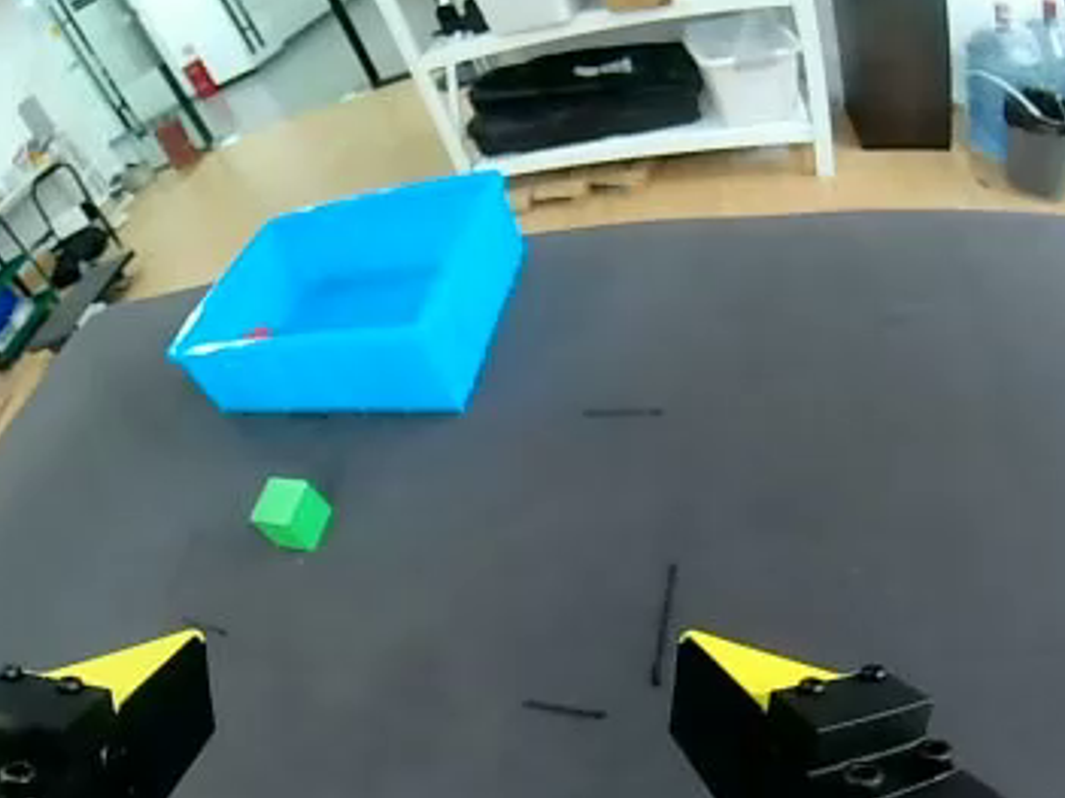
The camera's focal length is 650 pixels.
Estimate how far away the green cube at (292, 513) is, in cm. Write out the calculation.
Physical span ≈ 4.5 cm
Edges: (257, 496), (325, 530)
Apparent span = √((325 - 257)² + (530 - 496)²) = 76 px
Distance = focal length · physical span / apparent span = 650 · 4.5 / 76 = 38.5 cm
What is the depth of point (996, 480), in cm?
22.5
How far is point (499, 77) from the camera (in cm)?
184.1
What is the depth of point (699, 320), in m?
0.367
